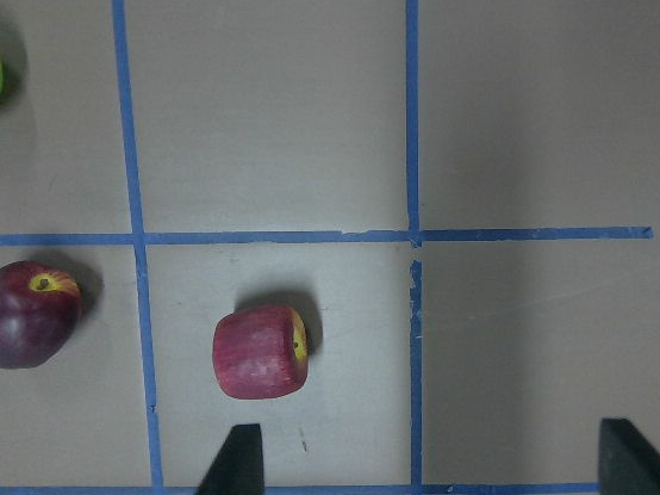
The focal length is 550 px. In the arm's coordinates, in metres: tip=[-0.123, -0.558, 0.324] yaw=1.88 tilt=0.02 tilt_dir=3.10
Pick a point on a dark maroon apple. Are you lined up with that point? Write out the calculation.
Dark maroon apple: pixel (41, 298)
Where the gripper would land: (399, 265)
Offset right in the picture ≈ -0.285 m
Offset up in the picture ≈ -0.012 m
Picture right, in the arm's axes = (cos(yaw), sin(yaw)) = (cos(1.88), sin(1.88)) = (-0.304, 0.953)
Picture up, in the arm's axes = (-sin(yaw), cos(yaw)) = (-0.953, -0.304)
Move = offset right × picture right + offset up × picture up = -0.285 × (-0.304, 0.953) + (-0.012) × (-0.953, -0.304) = (0.098, -0.268) m
New position = tip + move = (-0.123, -0.558) + (0.098, -0.268) = (-0.025, -0.826) m
Length of the move = √(0.098² + (-0.268)²) = 0.285 m
Lined up (within 0.02 m)? 0.285 ≥ 0.02, so no
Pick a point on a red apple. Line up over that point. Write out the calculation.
Red apple: pixel (260, 342)
Where the gripper would land: (399, 265)
Offset right in the picture ≈ -0.109 m
Offset up in the picture ≈ -0.047 m
Picture right, in the arm's axes = (cos(yaw), sin(yaw)) = (cos(1.88), sin(1.88)) = (-0.304, 0.953)
Picture up, in the arm's axes = (-sin(yaw), cos(yaw)) = (-0.953, -0.304)
Move = offset right × picture right + offset up × picture up = -0.109 × (-0.304, 0.953) + (-0.047) × (-0.953, -0.304) = (0.078, -0.090) m
New position = tip + move = (-0.123, -0.558) + (0.078, -0.090) = (-0.045, -0.648) m
Length of the move = √(0.078² + (-0.090)²) = 0.119 m
Lined up to begin with (within 0.02 m)? 0.119 ≥ 0.02, so no
